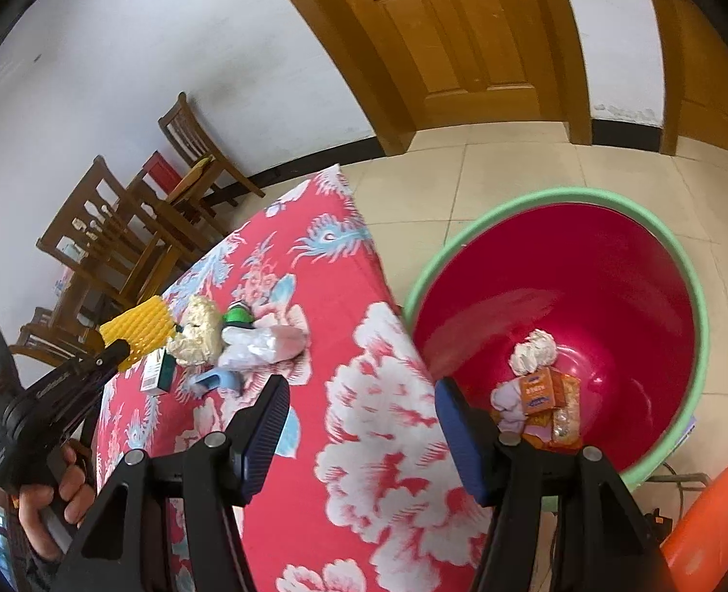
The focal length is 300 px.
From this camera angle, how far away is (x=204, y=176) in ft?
4.747

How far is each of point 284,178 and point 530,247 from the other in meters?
1.801

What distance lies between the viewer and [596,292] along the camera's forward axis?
25.1 centimetres

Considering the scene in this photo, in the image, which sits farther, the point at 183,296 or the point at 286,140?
the point at 286,140

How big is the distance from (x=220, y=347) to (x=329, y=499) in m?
0.160

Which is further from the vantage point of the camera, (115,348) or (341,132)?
(341,132)

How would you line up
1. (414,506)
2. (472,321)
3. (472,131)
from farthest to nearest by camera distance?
(472,131) > (472,321) > (414,506)

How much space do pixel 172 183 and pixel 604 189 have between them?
8.708ft

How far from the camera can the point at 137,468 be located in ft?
0.171

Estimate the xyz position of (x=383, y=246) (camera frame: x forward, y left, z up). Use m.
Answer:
(1.053, -0.068, 0.177)

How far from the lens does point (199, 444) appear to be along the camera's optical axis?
0.067 meters

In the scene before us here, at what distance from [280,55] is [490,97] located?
0.972 m

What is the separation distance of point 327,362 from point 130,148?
287.3cm

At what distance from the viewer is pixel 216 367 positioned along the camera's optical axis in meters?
0.233

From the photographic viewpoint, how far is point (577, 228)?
213 millimetres

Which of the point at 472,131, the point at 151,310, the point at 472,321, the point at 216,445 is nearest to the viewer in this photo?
the point at 216,445

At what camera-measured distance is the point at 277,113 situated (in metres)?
1.315

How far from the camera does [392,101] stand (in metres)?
1.200

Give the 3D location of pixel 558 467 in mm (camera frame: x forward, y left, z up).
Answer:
(60, -55, -48)

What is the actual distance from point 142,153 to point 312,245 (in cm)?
265.1

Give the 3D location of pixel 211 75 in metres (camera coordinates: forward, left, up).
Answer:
(1.120, 0.818, 1.202)

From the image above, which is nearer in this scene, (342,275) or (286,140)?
(342,275)

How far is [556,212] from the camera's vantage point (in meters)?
0.216
